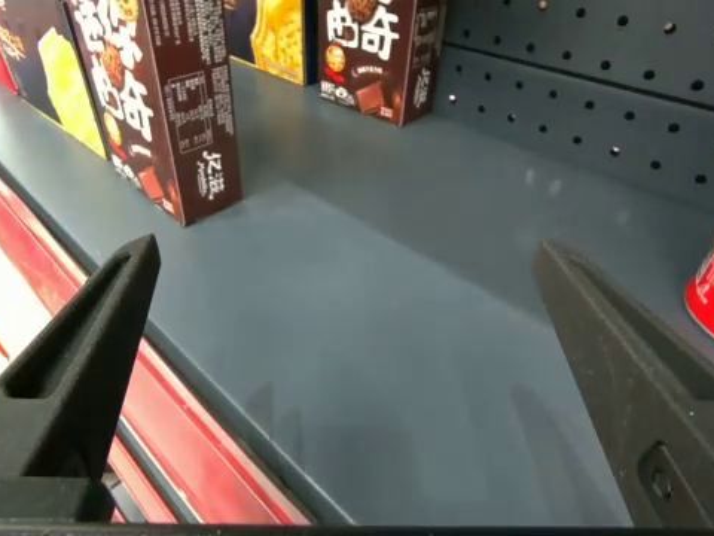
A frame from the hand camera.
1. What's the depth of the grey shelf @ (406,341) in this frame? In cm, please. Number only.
23.5
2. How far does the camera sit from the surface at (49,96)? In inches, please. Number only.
14.4
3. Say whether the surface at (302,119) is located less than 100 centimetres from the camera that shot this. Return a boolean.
true
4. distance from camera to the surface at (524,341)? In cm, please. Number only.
24.0
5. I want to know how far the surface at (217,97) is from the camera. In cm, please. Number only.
27.0
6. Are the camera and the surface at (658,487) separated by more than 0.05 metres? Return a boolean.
true
